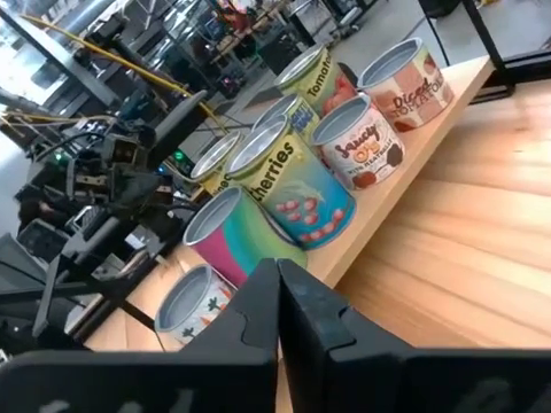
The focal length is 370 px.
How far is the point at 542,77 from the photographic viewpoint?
1.161ft

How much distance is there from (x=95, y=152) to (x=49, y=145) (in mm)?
80

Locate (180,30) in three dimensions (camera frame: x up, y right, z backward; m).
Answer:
(2.287, -1.233, -4.731)

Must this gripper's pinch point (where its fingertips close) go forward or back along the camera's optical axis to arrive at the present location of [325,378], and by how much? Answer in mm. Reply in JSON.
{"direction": "back", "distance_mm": 47}

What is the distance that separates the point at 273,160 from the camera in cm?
28.4

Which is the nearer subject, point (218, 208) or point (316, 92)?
point (218, 208)

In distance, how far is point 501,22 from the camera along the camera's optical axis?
2395 mm

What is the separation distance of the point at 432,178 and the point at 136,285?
22.98 inches

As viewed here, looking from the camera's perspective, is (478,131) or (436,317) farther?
(478,131)

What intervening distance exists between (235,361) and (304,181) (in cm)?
26.6

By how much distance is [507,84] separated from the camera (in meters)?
0.38

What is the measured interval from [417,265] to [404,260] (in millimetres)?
13

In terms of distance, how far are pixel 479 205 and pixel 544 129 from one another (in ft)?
0.28

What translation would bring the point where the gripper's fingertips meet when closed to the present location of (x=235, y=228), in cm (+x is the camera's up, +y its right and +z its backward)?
(0.3, -3.1, -16.7)

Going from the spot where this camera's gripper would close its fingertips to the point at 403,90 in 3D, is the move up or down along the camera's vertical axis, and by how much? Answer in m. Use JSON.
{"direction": "up", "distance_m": 0.121}

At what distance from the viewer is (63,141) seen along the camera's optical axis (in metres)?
0.60

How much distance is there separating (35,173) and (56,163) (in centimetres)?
3.5

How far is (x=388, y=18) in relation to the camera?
3.98 meters

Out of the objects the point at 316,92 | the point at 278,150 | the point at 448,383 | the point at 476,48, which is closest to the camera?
the point at 448,383

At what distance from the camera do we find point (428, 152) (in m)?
0.33

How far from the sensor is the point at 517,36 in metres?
2.16

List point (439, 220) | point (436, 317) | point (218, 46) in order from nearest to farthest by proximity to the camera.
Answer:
point (436, 317), point (439, 220), point (218, 46)

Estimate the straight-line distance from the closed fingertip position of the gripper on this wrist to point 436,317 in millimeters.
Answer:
187

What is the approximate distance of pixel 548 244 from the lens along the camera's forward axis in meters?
0.24

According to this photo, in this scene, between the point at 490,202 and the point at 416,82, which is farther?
the point at 416,82

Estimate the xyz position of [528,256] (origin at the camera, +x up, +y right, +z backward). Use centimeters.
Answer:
(-3.1, 15.8, -24.5)

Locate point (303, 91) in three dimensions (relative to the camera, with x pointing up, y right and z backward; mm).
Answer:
(123, 29, -401)
